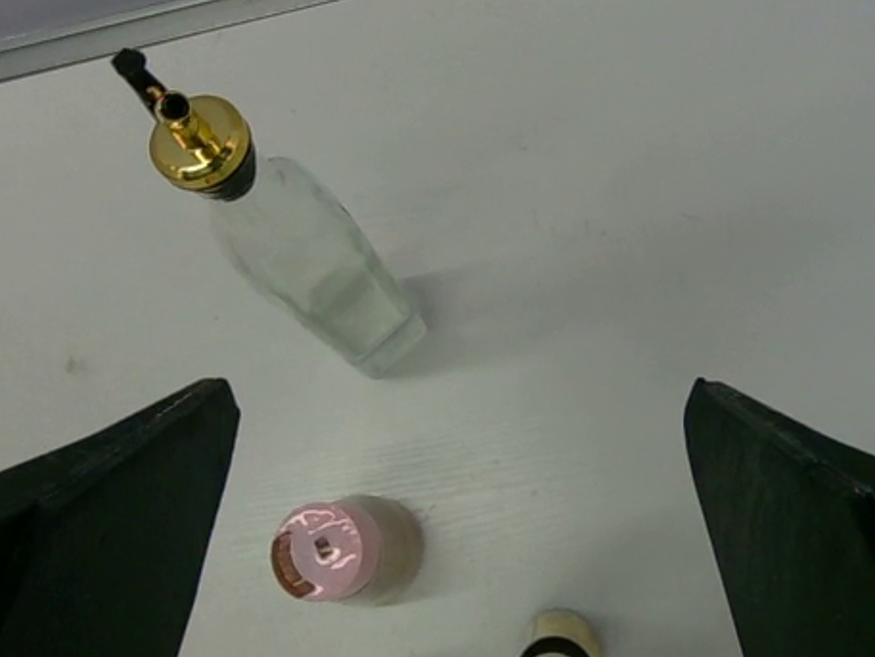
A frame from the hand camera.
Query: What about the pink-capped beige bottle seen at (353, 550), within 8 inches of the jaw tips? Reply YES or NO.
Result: NO
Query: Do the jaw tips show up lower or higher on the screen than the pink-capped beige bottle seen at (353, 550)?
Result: higher
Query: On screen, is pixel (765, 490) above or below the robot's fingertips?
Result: below
